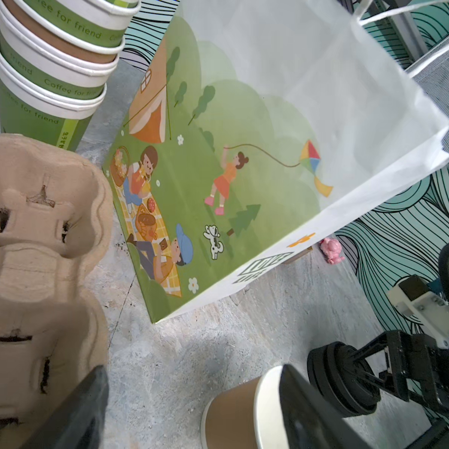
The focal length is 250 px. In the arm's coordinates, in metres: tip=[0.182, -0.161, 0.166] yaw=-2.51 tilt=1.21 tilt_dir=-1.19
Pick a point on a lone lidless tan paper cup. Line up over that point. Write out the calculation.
Lone lidless tan paper cup: pixel (232, 412)
Going straight down, the gripper lands at: (77, 414)
Error right in the picture ≈ 0.113 m
Error up in the picture ≈ 0.002 m
Picture right, in the arm's axes = (cos(yaw), sin(yaw)) = (cos(-2.51), sin(-2.51)) = (-0.807, -0.590)
Picture up, in the arm's axes = (-sin(yaw), cos(yaw)) = (0.590, -0.807)
Move = error right * picture right + error up * picture up = 0.113 * (-0.807, -0.590) + 0.002 * (0.590, -0.807) = (-0.090, -0.068) m
Goal = tip + move = (0.182, -0.161) + (-0.090, -0.068) = (0.092, -0.229) m
Distance to move = sqrt((-0.090)^2 + (-0.068)^2) = 0.113 m
Lined up already (within 0.02 m)? 0.113 >= 0.02, so no
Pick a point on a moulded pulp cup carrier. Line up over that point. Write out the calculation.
Moulded pulp cup carrier: pixel (11, 272)
Going straight down, the gripper lands at: (77, 414)
Error right in the picture ≈ -0.075 m
Error up in the picture ≈ 0.060 m
Picture right, in the arm's axes = (cos(yaw), sin(yaw)) = (cos(-2.51), sin(-2.51)) = (-0.807, -0.590)
Picture up, in the arm's axes = (-sin(yaw), cos(yaw)) = (0.590, -0.807)
Move = error right * picture right + error up * picture up = -0.075 * (-0.807, -0.590) + 0.060 * (0.590, -0.807) = (0.096, -0.004) m
Goal = tip + move = (0.182, -0.161) + (0.096, -0.004) = (0.278, -0.165) m
Distance to move = sqrt(0.096^2 + (-0.004)^2) = 0.096 m
Lined up already (within 0.02 m)? 0.096 >= 0.02, so no
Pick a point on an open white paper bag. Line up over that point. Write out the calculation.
Open white paper bag: pixel (267, 136)
Going straight down, the gripper lands at: (77, 414)
Error right in the picture ≈ 0.037 m
Error up in the picture ≈ 0.132 m
Picture right, in the arm's axes = (cos(yaw), sin(yaw)) = (cos(-2.51), sin(-2.51)) = (-0.807, -0.590)
Picture up, in the arm's axes = (-sin(yaw), cos(yaw)) = (0.590, -0.807)
Move = error right * picture right + error up * picture up = 0.037 * (-0.807, -0.590) + 0.132 * (0.590, -0.807) = (0.048, -0.128) m
Goal = tip + move = (0.182, -0.161) + (0.048, -0.128) = (0.230, -0.289) m
Distance to move = sqrt(0.048^2 + (-0.128)^2) = 0.137 m
Lined up already (within 0.02 m)? 0.137 >= 0.02, so no
